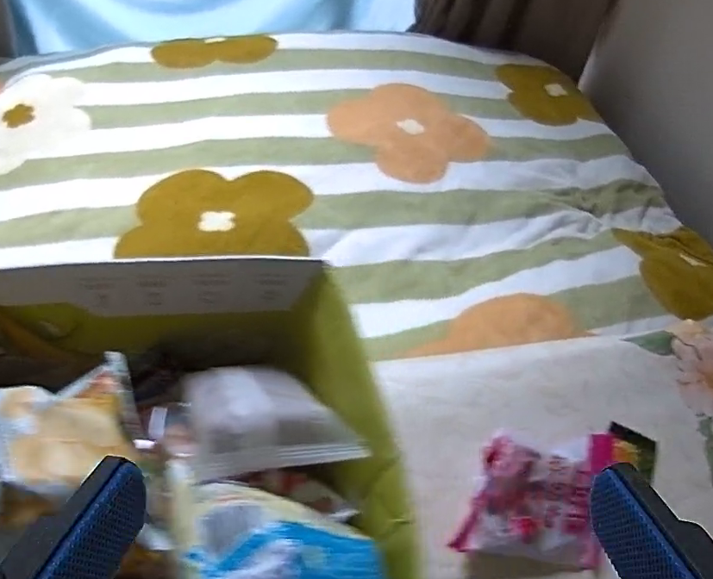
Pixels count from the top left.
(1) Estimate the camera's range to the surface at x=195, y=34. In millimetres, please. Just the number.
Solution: 1271
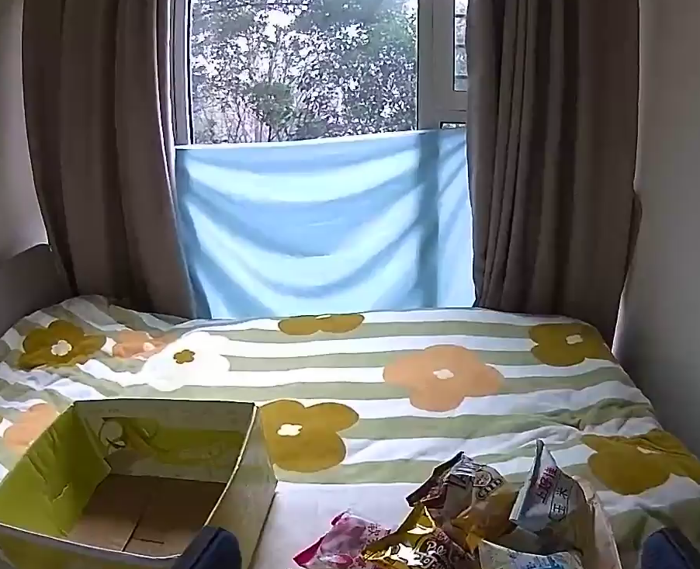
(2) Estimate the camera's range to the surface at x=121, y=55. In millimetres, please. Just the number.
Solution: 1461
